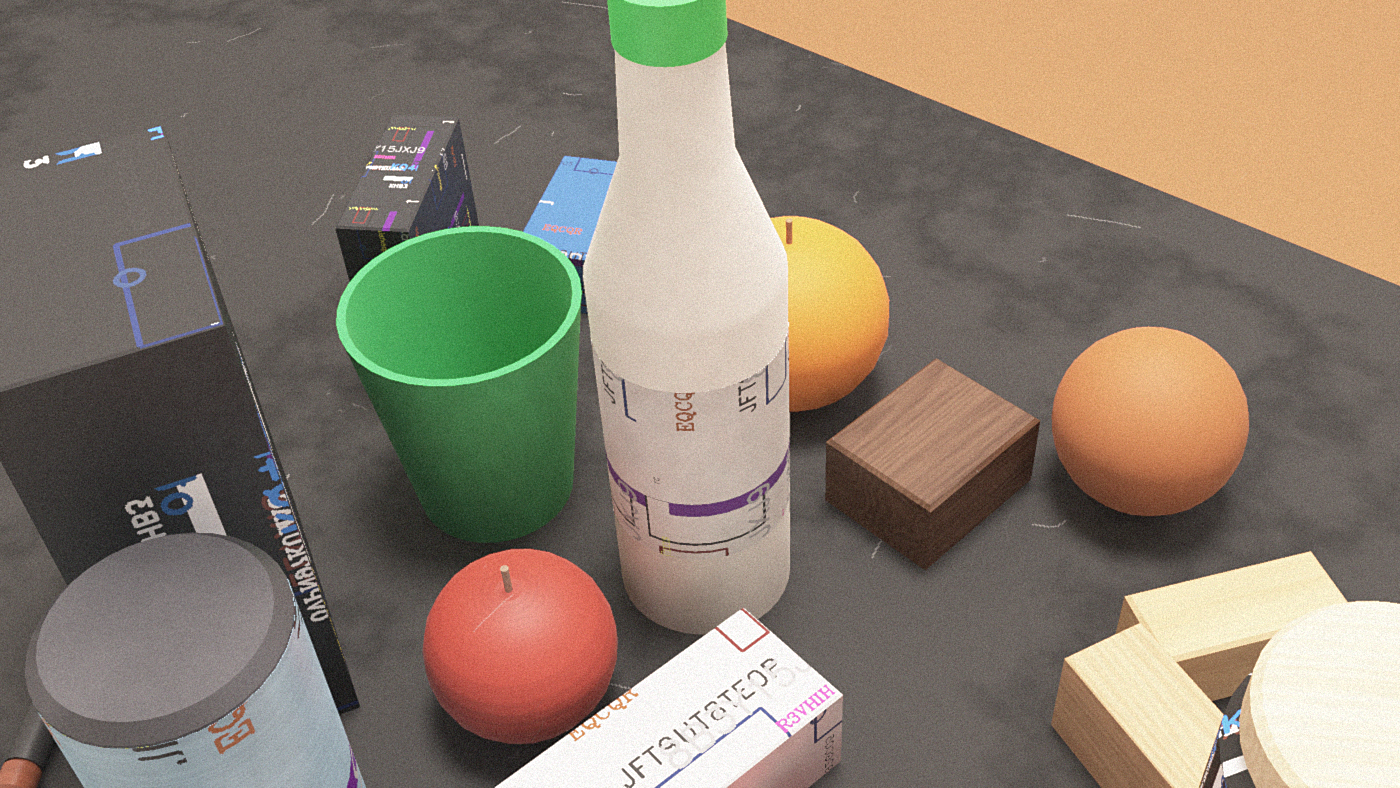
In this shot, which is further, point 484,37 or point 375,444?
point 484,37

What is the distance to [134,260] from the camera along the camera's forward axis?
40.1cm

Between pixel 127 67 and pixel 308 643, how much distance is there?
1.690 feet

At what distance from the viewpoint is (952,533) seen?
52.8cm

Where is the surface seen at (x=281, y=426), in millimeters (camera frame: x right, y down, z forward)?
(-167, 13, 597)

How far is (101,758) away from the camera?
0.36 meters

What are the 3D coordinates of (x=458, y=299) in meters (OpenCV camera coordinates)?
(-0.088, -0.035, 0.549)

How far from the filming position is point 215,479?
41.1cm

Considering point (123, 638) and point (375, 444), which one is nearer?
point (123, 638)

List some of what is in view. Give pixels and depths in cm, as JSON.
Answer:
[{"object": "cup", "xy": [463, 325], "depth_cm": 55.5}, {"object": "block", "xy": [930, 462], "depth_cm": 52.1}]

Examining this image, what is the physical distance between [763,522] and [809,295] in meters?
0.10

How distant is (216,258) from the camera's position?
677 millimetres

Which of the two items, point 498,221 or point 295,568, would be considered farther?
point 498,221

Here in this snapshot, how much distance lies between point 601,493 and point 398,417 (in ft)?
0.31

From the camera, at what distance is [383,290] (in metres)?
0.53

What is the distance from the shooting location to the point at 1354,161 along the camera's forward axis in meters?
1.86

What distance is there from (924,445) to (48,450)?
284 millimetres

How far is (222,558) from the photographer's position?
388 millimetres
